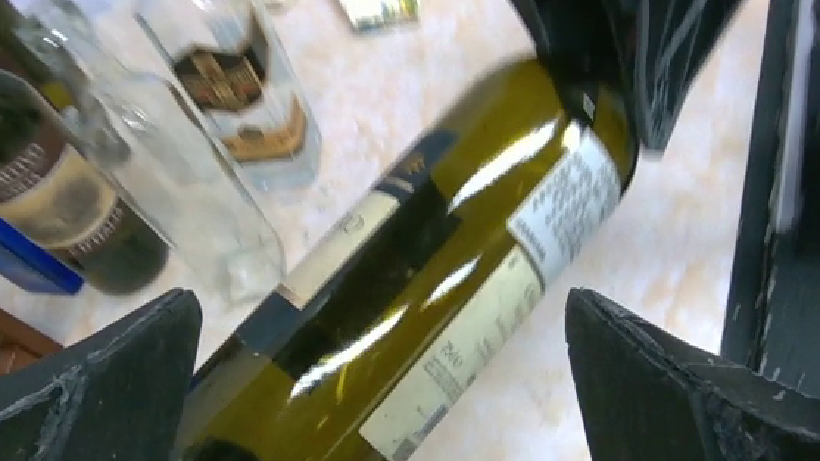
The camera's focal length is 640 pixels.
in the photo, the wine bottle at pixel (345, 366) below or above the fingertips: Below.
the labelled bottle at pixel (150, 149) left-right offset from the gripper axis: 5 inches left.
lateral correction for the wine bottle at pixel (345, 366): Left.
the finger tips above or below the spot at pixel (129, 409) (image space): Above.
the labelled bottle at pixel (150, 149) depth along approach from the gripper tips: 7 inches.
